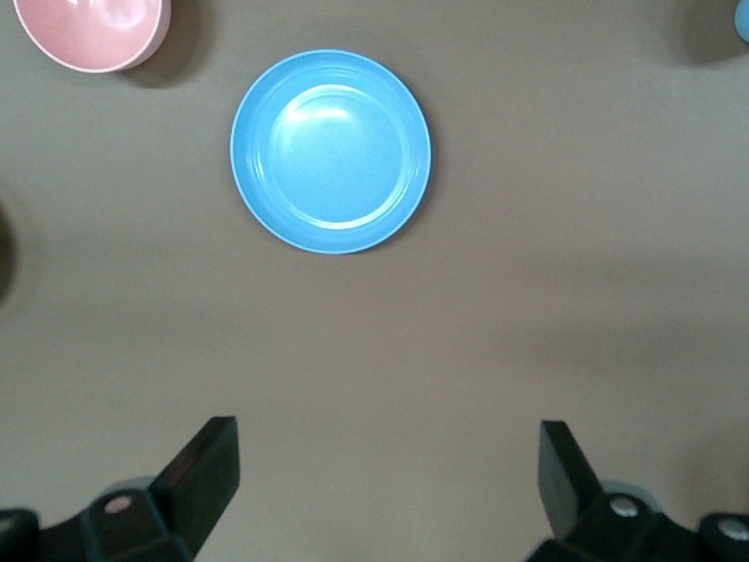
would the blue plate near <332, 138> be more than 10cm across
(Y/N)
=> Y
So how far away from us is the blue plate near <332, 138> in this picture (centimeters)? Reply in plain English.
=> Its depth is about 52.2cm.
